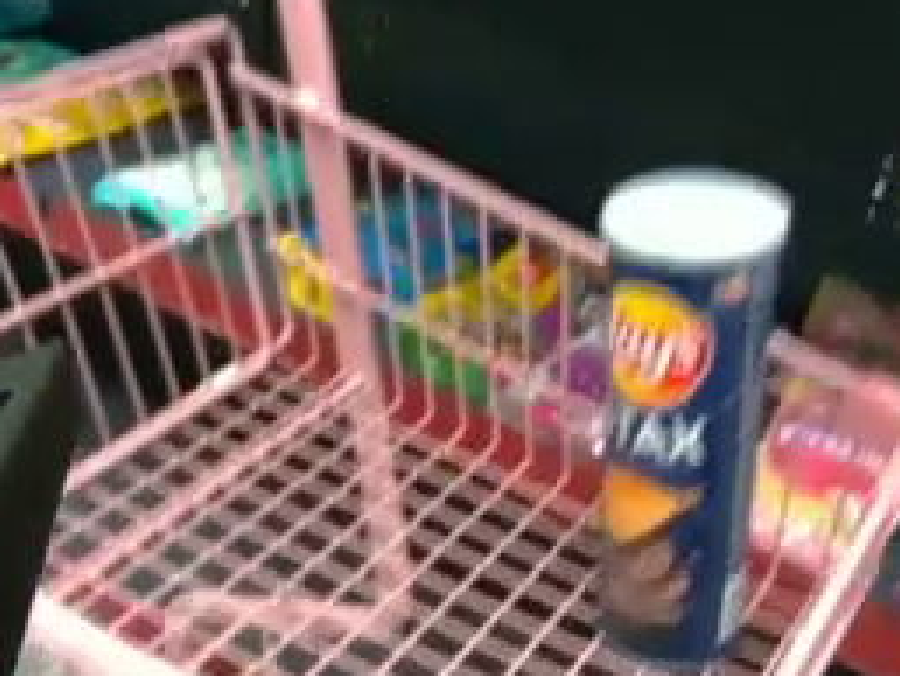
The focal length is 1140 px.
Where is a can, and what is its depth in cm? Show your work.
Position in the image: (684, 422)
Edges: (607, 418), (758, 418)
Apparent size = 758 - 607 = 151 px
True size ≈ 5.9 cm
Depth = focal length * true size / apparent size = 1140 * 5.9 / 151 = 44.5 cm
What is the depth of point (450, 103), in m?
1.059
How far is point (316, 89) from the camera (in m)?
0.648
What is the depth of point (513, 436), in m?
0.839
